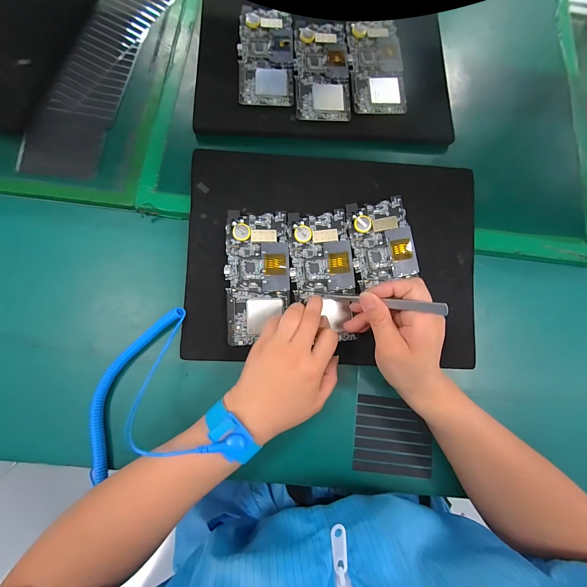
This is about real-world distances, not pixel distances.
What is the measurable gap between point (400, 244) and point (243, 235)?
0.611 ft

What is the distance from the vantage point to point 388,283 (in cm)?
24.3

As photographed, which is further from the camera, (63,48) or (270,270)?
(63,48)

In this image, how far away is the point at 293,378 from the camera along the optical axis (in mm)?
244

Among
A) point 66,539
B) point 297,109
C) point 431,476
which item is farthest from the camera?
point 297,109

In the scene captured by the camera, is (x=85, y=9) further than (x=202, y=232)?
Yes

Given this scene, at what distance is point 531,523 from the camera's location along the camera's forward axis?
0.781 feet

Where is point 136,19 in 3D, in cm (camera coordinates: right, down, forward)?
(-21.8, -38.1, 36.9)

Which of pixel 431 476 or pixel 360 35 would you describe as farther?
pixel 360 35

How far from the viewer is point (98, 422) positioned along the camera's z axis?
0.289 meters

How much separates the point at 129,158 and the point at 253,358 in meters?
0.294

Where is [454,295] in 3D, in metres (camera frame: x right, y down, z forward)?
(0.198, 0.002, 0.327)

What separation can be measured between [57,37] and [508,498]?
28.76 inches

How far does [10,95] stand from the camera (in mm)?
320

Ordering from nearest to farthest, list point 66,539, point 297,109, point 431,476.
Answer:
point 66,539 → point 431,476 → point 297,109

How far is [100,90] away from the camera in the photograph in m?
0.344

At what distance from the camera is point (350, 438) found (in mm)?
306

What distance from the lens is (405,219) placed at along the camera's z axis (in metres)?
0.320

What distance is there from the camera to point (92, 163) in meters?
0.325

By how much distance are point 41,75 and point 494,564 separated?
2.250ft

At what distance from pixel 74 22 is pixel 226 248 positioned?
0.374 m

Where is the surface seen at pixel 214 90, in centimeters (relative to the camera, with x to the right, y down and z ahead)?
(-10.2, -26.0, 34.1)

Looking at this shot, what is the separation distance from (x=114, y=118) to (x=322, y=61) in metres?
0.281
